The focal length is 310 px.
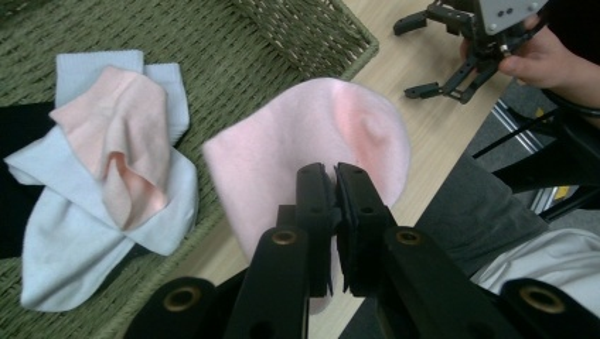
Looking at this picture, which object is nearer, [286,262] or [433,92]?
[286,262]

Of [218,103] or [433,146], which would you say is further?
[433,146]

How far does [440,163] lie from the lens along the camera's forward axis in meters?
0.394

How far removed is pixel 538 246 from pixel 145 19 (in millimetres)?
579

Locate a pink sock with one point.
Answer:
(283, 161)

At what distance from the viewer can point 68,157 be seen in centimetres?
23.8

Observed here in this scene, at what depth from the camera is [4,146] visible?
0.244m

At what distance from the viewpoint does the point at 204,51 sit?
0.314 meters

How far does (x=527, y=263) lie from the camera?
0.411m

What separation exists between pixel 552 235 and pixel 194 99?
1.778 ft

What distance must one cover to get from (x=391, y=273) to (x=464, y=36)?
37.7 cm

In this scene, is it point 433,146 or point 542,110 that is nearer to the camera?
point 433,146

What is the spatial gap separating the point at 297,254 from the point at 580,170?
58.2 centimetres

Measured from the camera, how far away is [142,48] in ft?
0.969

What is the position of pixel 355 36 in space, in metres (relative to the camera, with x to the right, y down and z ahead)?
(0.045, -0.108, 0.246)

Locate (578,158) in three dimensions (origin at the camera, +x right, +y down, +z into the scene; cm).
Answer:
(39.9, -1.6, 43.8)

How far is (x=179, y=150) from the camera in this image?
0.292 m

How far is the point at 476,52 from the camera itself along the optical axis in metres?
0.340
